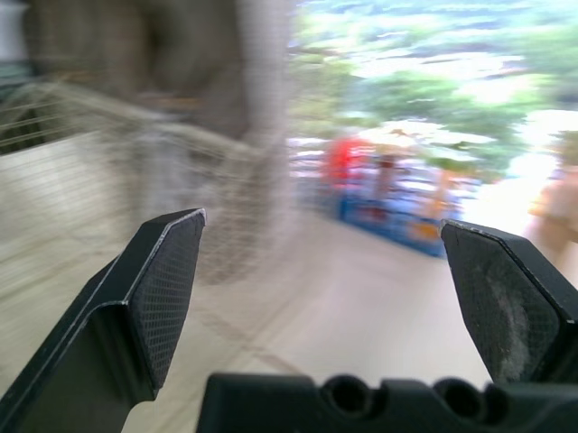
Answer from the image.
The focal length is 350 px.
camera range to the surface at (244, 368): 263 mm
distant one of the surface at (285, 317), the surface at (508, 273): the surface at (285, 317)
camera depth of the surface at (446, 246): 99 mm
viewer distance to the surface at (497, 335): 73 mm
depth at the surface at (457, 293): 90 mm
